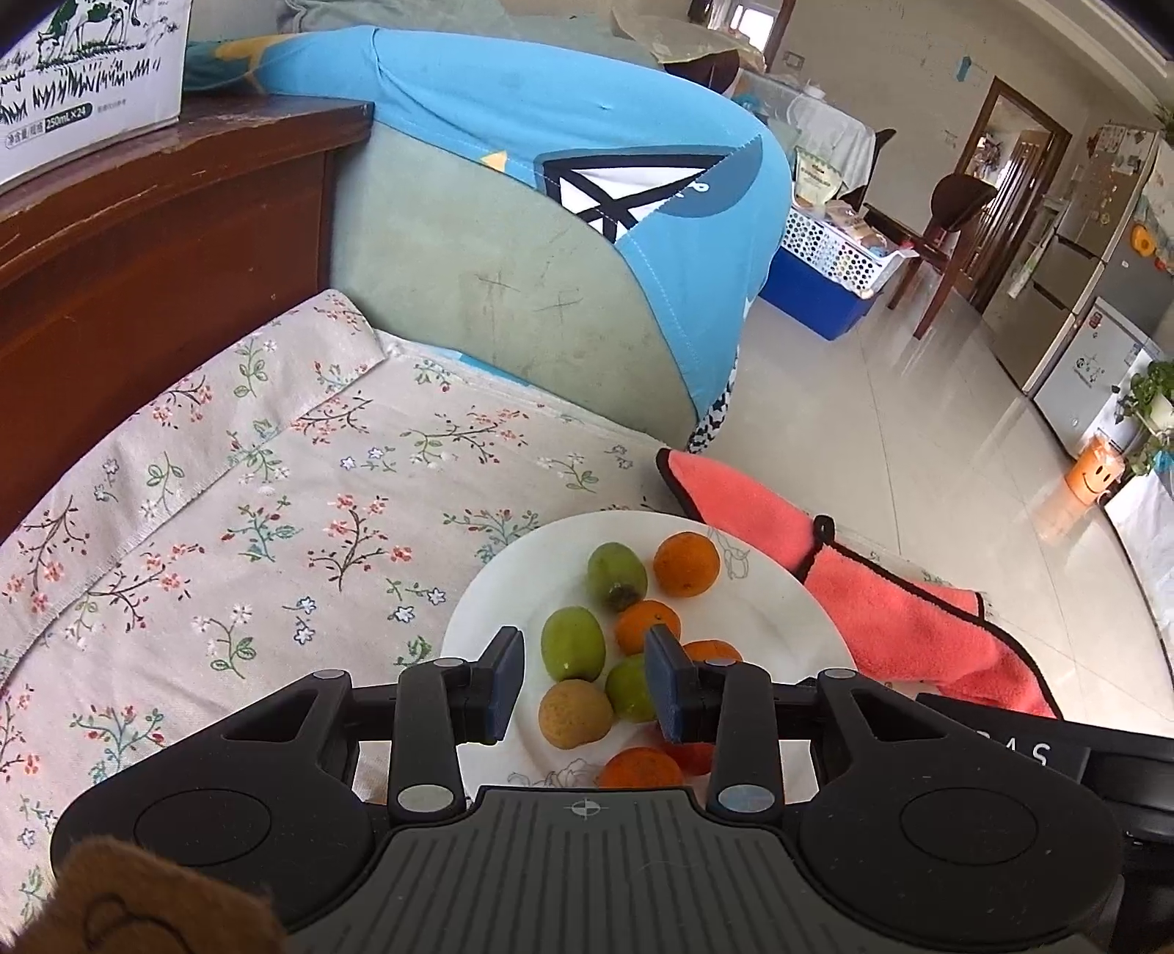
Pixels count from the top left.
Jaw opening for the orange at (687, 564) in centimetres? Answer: 3.3 cm.
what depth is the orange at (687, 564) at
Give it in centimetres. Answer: 26.1 cm.
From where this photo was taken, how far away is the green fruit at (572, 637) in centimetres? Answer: 22.1 cm.
